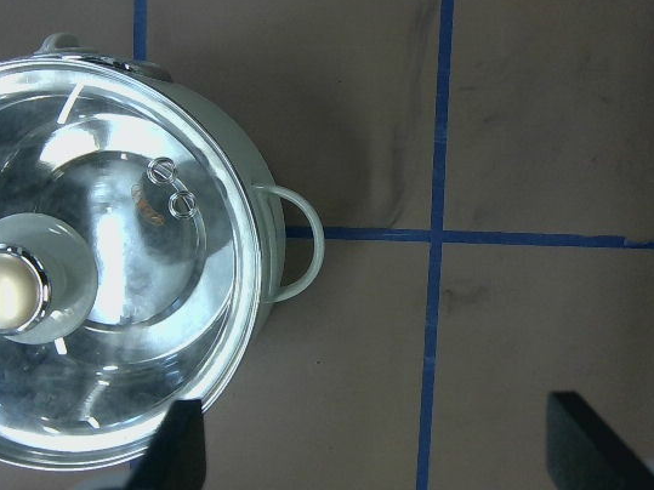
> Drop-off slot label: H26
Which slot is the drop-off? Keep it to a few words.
slot H26
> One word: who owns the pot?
Unknown
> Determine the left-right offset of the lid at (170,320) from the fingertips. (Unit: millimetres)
120 to the left
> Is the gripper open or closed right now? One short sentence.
The gripper is open.
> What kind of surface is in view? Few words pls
brown surface with blue grid lines
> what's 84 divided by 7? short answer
it's 12
